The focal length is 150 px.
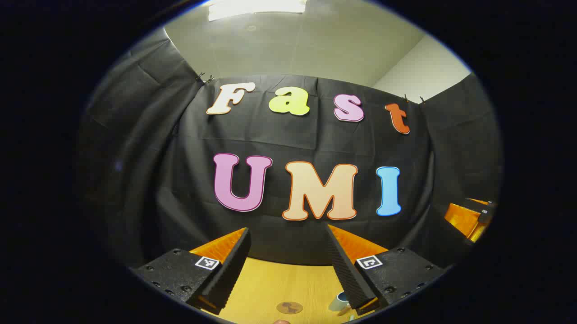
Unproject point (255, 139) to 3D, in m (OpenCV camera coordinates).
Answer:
(-0.166, -0.139, 0.694)

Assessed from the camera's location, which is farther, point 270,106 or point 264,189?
point 270,106

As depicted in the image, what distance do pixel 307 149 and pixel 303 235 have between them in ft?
1.475

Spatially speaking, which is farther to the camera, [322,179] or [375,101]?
[375,101]

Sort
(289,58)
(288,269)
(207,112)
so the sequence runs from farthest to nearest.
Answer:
(289,58), (207,112), (288,269)

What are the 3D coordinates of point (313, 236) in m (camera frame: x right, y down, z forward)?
(0.107, 0.364, 0.562)

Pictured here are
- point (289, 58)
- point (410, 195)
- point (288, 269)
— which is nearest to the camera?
point (288, 269)

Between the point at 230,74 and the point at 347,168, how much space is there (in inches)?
95.36

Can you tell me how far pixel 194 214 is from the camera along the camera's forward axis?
1.907ft

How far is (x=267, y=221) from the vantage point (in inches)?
22.81

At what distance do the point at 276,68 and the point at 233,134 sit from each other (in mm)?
1848

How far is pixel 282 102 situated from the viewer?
2.631ft

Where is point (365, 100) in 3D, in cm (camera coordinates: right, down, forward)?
(53.8, -50.8, 81.6)

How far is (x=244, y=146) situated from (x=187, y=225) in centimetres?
57.7

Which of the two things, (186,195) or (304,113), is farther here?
(304,113)

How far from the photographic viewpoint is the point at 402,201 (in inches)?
22.41

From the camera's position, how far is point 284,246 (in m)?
0.557

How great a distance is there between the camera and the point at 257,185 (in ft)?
1.982

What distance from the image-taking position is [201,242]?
1.817ft

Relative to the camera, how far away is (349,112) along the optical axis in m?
0.774

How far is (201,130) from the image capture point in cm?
71.0

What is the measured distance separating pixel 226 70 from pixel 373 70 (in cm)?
242.6

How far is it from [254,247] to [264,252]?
56 mm
